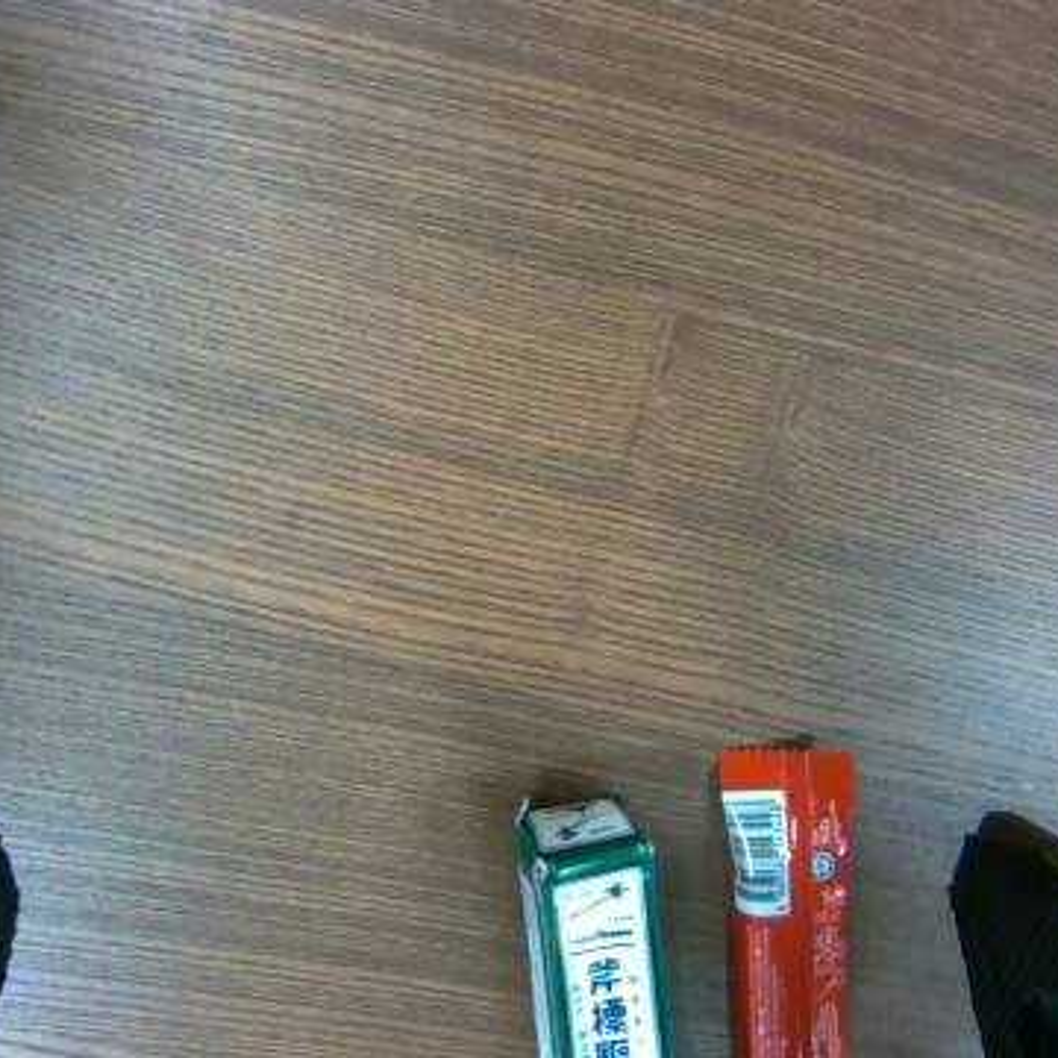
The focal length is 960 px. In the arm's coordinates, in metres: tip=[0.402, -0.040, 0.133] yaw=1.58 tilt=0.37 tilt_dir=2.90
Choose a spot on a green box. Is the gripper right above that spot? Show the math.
Green box: pixel (589, 856)
Spot straight below the gripper: (428, 610)
Gap right in the image ≈ 0.037 m
Gap up in the image ≈ -0.054 m
Image right, in the arm's axes = (cos(yaw), sin(yaw)) = (cos(1.58), sin(1.58)) = (-0.009, 1.000)
Image up, in the arm's axes = (-sin(yaw), cos(yaw)) = (-1.000, -0.009)
Move = gap right × image right + gap up × image up = 0.037 × (-0.009, 1.000) + (-0.054) × (-1.000, -0.009) = (0.054, 0.037) m
Goal = tip + move = (0.402, -0.040) + (0.054, 0.037) = (0.456, -0.003) m
Distance to move = √(0.054² + 0.037²) = 0.065 m
Lined up (within 0.02 m)? 0.065 ≥ 0.02, so no
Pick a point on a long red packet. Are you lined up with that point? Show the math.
Long red packet: pixel (786, 783)
Spot straight below the gripper: (428, 610)
Gap right in the image ≈ 0.093 m
Gap up in the image ≈ -0.046 m
Image right, in the arm's axes = (cos(yaw), sin(yaw)) = (cos(1.58), sin(1.58)) = (-0.009, 1.000)
Image up, in the arm's axes = (-sin(yaw), cos(yaw)) = (-1.000, -0.009)
Move = gap right × image right + gap up × image up = 0.093 × (-0.009, 1.000) + (-0.046) × (-1.000, -0.009) = (0.045, 0.093) m
Goal = tip + move = (0.402, -0.040) + (0.045, 0.093) = (0.447, 0.053) m
Distance to move = √(0.045² + 0.093²) = 0.103 m
Lined up (within 0.02 m)? 0.103 ≥ 0.02, so no
